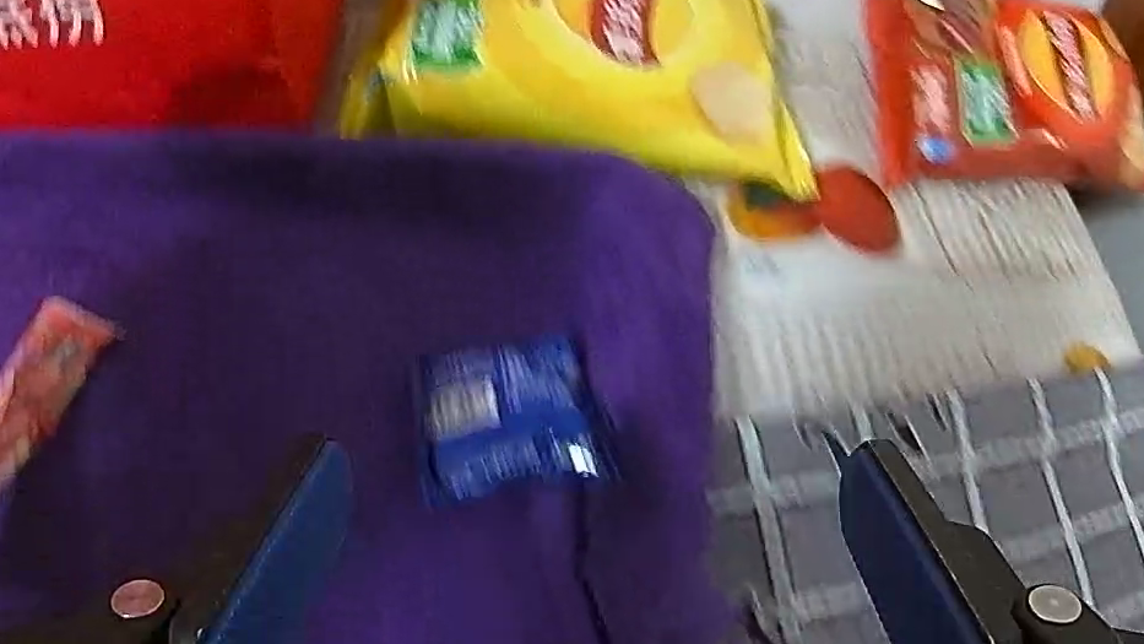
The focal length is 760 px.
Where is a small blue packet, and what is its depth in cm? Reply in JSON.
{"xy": [515, 420], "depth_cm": 21.8}
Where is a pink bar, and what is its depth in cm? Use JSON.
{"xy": [19, 420], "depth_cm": 18.5}
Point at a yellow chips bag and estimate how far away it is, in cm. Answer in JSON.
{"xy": [583, 64], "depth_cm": 28.6}
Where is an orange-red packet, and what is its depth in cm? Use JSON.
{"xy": [1012, 88], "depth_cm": 32.9}
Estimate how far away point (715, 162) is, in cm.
29.3
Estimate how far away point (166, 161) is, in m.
0.25
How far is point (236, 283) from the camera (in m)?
0.25
